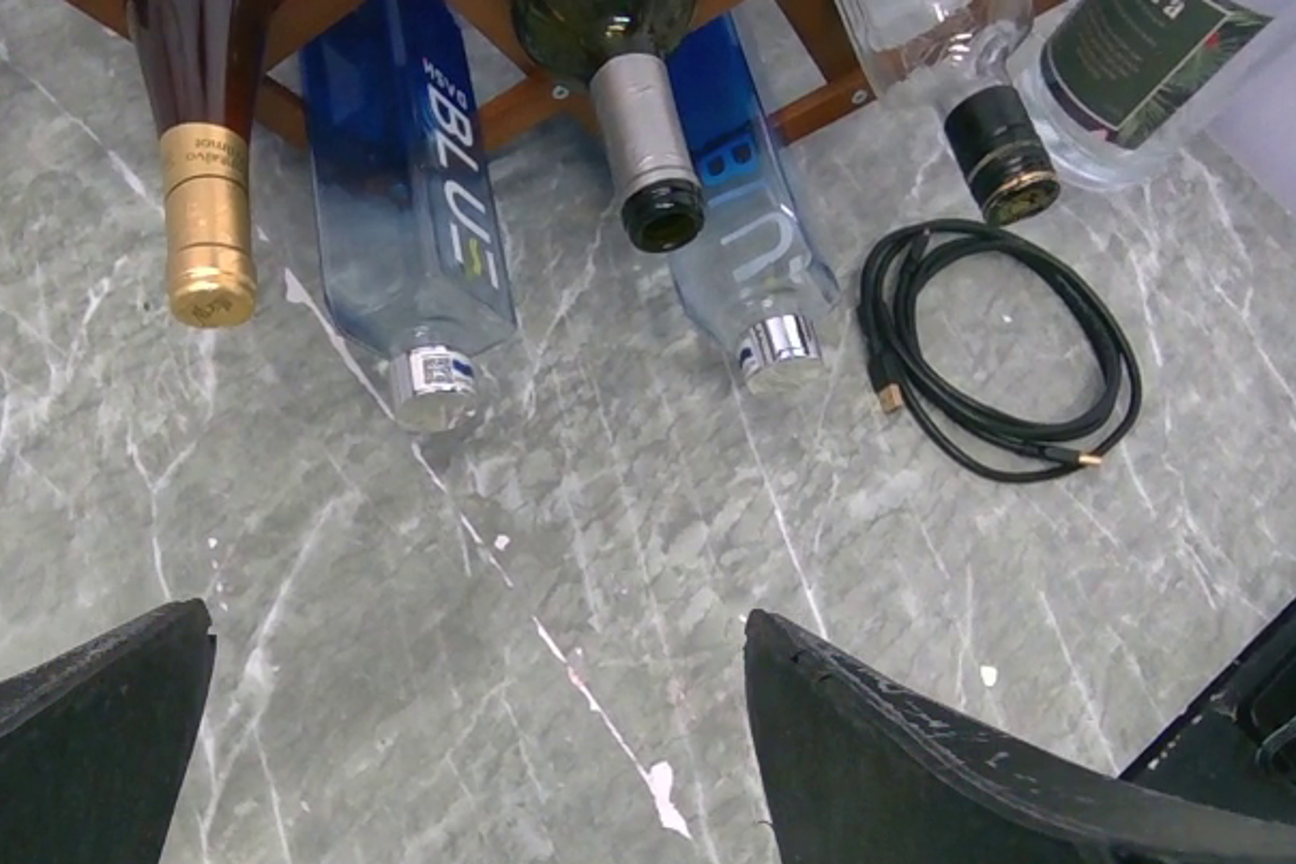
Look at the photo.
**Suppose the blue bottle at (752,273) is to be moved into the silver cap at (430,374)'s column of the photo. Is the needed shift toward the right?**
no

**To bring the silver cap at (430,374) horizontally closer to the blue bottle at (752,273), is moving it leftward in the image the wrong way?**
yes

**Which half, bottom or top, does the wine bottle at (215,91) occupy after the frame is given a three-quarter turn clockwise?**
bottom

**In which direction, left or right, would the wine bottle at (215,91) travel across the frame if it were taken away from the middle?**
left

